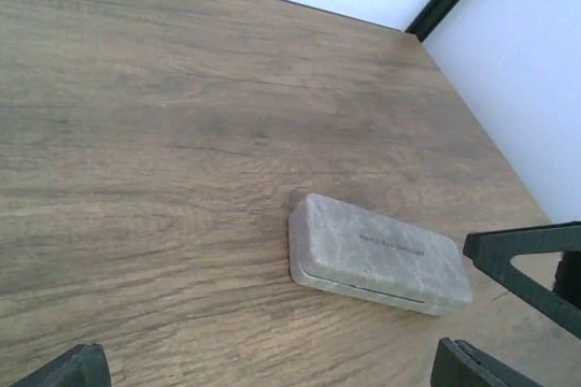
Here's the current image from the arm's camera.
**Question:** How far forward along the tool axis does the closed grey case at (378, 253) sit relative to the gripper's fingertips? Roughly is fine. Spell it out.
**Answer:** twenty-one centimetres

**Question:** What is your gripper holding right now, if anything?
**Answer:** My gripper isn't holding anything.

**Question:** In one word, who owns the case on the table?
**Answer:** Unknown

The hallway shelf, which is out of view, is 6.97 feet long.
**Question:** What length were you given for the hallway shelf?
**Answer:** 6.97 feet

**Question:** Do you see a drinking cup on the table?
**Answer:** No, there is no cup on the table.

